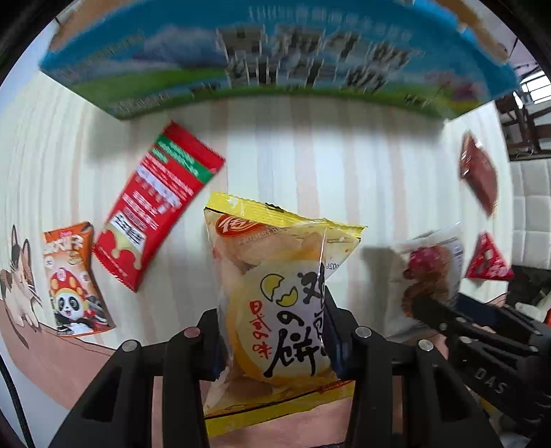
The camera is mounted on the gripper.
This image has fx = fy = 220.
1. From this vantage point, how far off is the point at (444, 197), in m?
That's 0.160 meters.
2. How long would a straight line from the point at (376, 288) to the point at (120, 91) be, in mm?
Roughly 247 millimeters.
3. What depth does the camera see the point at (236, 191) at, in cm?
It's roughly 15.0 centimeters from the lens.
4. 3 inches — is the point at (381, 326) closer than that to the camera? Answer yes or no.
No.
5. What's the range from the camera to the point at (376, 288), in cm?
That's 15.8 centimeters.
